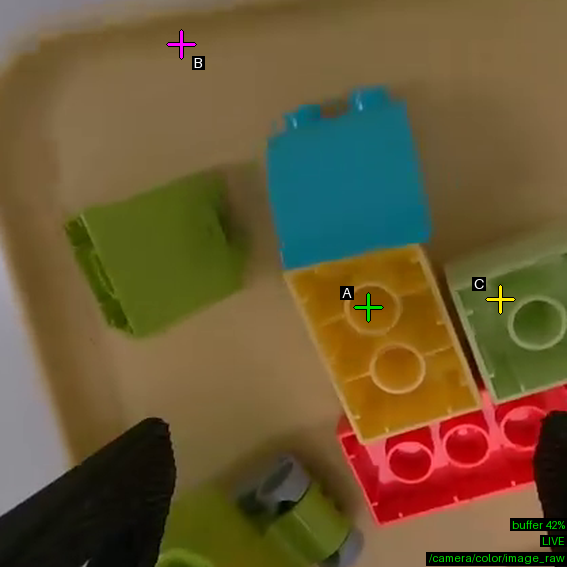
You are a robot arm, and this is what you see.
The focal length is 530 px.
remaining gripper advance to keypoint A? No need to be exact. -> 42 millimetres
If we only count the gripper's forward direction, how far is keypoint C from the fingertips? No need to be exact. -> 41 millimetres
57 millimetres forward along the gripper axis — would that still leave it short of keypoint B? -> Yes
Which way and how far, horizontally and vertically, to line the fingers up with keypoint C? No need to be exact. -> Right by 36 millimetres, then up by 6 millimetres
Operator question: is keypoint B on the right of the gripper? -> No
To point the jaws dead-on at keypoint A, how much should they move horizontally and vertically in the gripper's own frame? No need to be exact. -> Right by 3 millimetres, then up by 3 millimetres
